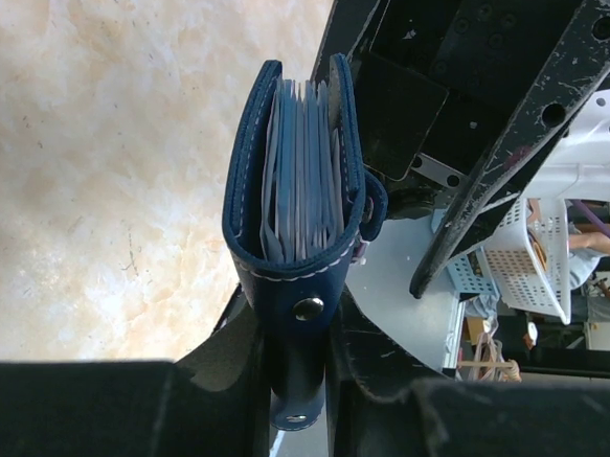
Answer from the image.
<question>Tell me if point 162,352 is beyond 14cm from the camera. Answer yes or no.</question>
<answer>yes</answer>
<question>What is the distance between the camera and point 193,247, in centimeters?</question>
<answer>34.8cm</answer>
<question>Which has the lower depth value, point 121,273 or point 313,317?</question>
<answer>point 313,317</answer>
<question>Ranking point 63,344 and point 335,111 by distance from the camera, which comes out farther?</question>
<answer>point 63,344</answer>
<question>What's the range from the camera to point 217,177, in centimeters?</question>
<answer>37.7cm</answer>
